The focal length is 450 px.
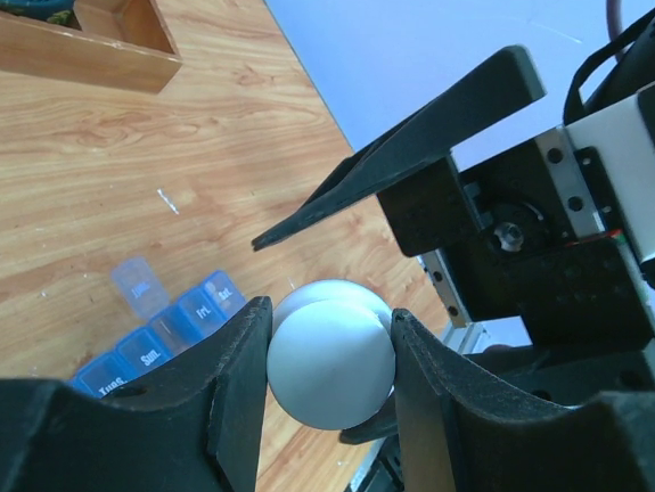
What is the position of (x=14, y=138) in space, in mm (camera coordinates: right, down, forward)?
(-215, -74, 309)

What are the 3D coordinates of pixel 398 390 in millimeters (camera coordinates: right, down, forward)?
(21, 43, 131)

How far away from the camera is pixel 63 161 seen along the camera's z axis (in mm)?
328

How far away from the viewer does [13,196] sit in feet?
0.954

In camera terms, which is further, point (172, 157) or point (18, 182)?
point (172, 157)

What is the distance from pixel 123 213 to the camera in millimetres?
346

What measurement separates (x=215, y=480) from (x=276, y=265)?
1.213ft

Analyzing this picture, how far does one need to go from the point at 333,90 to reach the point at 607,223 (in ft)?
2.246

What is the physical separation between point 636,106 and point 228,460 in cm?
16.6

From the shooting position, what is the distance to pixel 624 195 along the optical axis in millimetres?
158

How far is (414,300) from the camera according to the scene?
0.628 m

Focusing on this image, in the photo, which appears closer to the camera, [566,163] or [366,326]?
[366,326]

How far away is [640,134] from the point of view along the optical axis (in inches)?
5.91

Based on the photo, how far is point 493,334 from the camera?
774mm

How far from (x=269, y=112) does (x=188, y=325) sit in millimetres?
338

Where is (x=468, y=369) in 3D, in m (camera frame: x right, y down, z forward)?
(0.029, 0.026, 0.091)

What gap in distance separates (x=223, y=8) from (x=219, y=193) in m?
0.316

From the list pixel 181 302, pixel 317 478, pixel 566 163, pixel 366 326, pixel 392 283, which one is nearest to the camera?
pixel 366 326

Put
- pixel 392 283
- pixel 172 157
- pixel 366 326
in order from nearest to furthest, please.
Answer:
pixel 366 326 < pixel 172 157 < pixel 392 283

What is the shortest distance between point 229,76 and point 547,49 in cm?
43.7

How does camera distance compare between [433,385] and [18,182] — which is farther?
[18,182]

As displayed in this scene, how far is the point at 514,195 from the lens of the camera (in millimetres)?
184

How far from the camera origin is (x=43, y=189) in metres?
0.308
